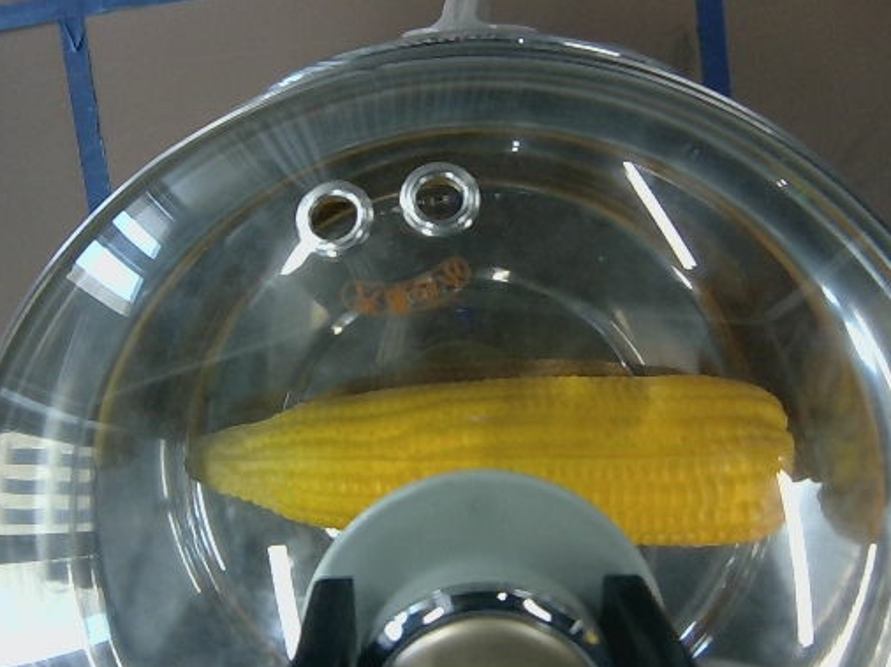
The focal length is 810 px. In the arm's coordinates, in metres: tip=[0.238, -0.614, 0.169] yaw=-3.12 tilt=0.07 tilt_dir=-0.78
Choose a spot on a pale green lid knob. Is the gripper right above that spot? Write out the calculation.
Pale green lid knob: at (465, 541)
Spot straight below the gripper: (477, 620)
Error right in the picture ≈ -0.002 m
Error up in the picture ≈ 0.020 m
Picture right, in the arm's axes = (cos(yaw), sin(yaw)) = (cos(-3.12), sin(-3.12)) = (-1.000, -0.022)
Picture up, in the arm's axes = (-sin(yaw), cos(yaw)) = (0.022, -1.000)
Move = error right * picture right + error up * picture up = -0.002 * (-1.000, -0.022) + 0.020 * (0.022, -1.000) = (0.002, -0.020) m
Target = tip + move = (0.238, -0.614) + (0.002, -0.020) = (0.240, -0.634) m
Length of the move = sqrt(0.002^2 + (-0.020)^2) = 0.02010 m
Lined up (within 0.02 m)? 0.02010 >= 0.02, so no
